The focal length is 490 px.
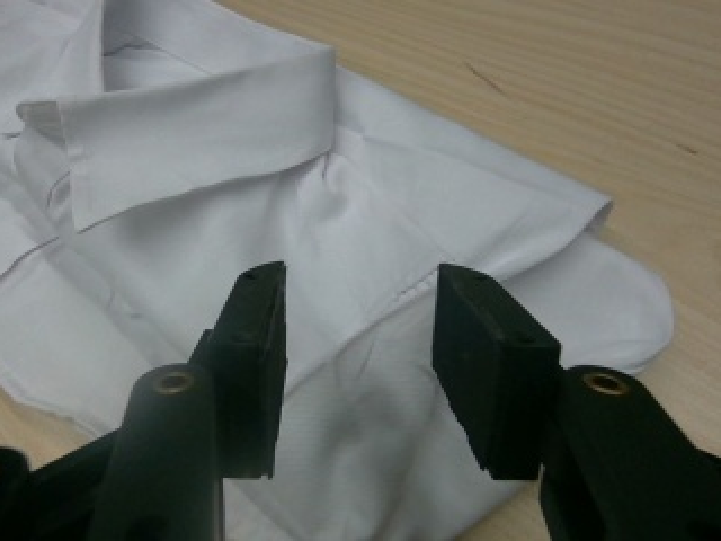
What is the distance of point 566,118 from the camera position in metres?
0.221

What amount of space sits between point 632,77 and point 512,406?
21.7cm

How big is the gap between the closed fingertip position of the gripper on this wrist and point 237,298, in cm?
3.5

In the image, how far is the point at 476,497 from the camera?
13.6 cm

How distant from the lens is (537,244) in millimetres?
152

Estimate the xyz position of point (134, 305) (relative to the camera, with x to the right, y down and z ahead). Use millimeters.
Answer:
(-77, 12, 160)

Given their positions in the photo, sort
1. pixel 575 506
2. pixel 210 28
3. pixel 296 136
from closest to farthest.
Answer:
pixel 575 506 < pixel 296 136 < pixel 210 28

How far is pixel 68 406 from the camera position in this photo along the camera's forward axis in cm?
15.6

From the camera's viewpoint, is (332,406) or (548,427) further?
(332,406)

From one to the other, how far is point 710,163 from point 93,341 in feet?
0.804

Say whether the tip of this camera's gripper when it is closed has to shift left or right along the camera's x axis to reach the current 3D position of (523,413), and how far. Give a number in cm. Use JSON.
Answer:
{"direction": "right", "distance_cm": 2.5}

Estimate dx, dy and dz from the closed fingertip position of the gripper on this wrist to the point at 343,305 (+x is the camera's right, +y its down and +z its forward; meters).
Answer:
(-0.005, 0.003, 0.048)

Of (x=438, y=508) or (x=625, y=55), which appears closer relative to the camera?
(x=438, y=508)

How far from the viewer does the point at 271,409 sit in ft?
0.248

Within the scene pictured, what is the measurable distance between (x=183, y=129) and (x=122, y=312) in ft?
0.232

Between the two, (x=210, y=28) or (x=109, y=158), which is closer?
(x=109, y=158)

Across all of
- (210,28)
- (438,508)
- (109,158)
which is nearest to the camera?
(438,508)

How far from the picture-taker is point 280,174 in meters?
0.181

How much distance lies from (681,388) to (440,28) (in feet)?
0.668

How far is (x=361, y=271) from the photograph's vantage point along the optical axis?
165 mm

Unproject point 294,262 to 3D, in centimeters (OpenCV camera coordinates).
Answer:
(-2.4, -0.3, 17.1)

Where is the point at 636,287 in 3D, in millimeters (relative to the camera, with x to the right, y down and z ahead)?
(87, 5, 162)

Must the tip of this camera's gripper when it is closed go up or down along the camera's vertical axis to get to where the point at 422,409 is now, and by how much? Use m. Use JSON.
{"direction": "down", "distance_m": 0.029}

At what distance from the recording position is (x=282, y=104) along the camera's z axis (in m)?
0.180

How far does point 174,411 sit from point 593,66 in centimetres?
25.0

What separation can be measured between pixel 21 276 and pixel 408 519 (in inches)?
6.77

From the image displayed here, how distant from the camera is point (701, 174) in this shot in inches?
7.88
